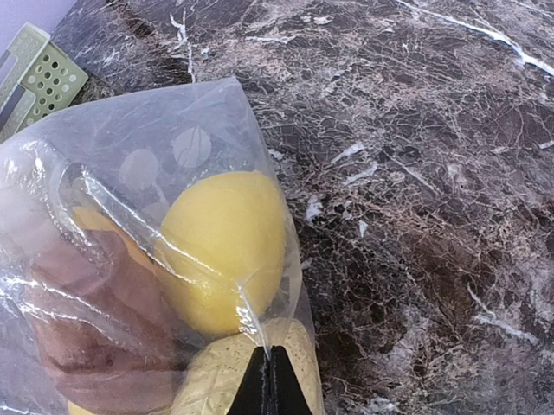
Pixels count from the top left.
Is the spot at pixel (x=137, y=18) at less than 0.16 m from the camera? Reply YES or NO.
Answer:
NO
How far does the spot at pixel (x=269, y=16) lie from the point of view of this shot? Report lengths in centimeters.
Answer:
23.3 cm
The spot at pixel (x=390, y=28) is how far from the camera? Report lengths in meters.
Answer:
0.191 m
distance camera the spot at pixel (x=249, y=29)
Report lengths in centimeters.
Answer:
23.5 cm
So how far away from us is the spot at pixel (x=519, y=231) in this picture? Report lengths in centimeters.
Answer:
12.9 cm
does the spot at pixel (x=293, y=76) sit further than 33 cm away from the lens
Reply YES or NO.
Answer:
NO
